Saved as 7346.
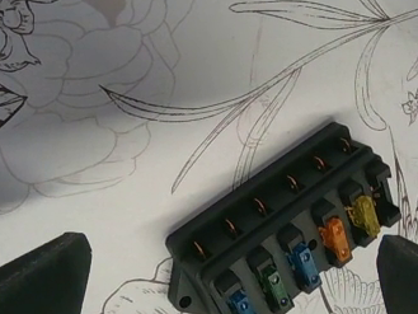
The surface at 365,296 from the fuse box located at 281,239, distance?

I get 10.9 centimetres.

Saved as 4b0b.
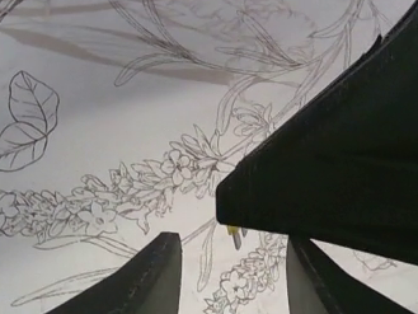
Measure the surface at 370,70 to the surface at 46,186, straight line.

The distance is about 21.7 centimetres.

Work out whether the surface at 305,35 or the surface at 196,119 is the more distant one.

The surface at 305,35.

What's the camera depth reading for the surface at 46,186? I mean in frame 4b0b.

I'd estimate 29.0 centimetres.

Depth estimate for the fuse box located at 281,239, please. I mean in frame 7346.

It's roughly 18.7 centimetres from the lens.

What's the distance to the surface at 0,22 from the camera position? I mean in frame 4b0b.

31.2 centimetres, roughly.

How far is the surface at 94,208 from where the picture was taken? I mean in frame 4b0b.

Roughly 29.6 centimetres.

